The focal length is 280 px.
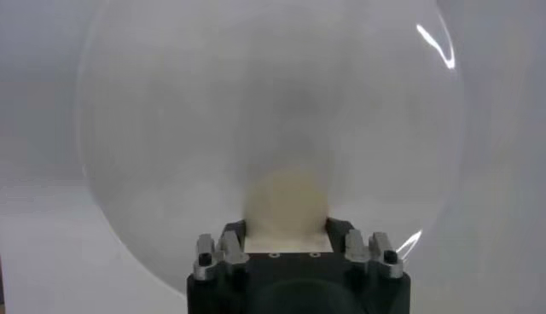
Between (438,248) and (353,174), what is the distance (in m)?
0.132

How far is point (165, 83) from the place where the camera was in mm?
211

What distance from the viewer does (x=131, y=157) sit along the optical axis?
0.210 m

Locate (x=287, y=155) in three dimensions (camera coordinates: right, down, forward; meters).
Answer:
(0.010, -0.006, 0.241)

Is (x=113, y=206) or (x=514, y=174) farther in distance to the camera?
(x=514, y=174)

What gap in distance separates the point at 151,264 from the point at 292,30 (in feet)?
0.714

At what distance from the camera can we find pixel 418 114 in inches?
9.96

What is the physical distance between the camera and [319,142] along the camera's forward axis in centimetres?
24.6

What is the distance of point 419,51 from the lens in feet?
0.791

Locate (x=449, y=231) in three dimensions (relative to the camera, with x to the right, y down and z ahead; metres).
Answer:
(0.181, 0.072, 0.290)

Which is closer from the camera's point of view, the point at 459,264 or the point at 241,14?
the point at 241,14

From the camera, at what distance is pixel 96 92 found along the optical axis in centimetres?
19.4

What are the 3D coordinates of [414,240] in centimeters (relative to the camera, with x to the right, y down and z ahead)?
(13.4, 7.5, 26.9)

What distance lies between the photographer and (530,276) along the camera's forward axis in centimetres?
32.4

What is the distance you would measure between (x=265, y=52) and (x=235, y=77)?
32mm

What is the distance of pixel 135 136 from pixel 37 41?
0.310ft

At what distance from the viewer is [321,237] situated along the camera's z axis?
0.759ft

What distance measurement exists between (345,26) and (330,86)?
0.050 m

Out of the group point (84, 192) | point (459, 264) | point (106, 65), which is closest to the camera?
point (106, 65)

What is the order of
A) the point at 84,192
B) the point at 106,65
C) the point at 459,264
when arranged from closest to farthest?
the point at 106,65 < the point at 84,192 < the point at 459,264

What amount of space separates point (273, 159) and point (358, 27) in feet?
0.436

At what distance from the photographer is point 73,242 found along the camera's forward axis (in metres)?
0.218
